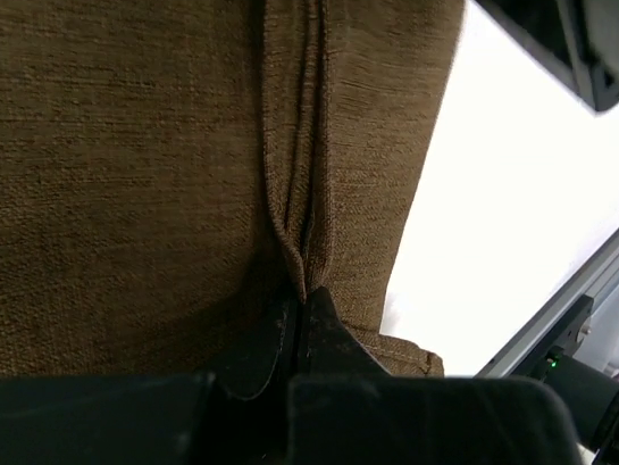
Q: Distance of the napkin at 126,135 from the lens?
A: Roughly 9.1 cm from the viewpoint.
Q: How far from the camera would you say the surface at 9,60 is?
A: I'd say 7.5 cm.
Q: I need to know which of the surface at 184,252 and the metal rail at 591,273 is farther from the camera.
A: Looks like the metal rail at 591,273.
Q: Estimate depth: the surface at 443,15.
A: 14.0 cm, roughly.
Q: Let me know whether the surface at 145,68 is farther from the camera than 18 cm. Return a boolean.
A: false
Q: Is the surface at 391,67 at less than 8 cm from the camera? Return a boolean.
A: false
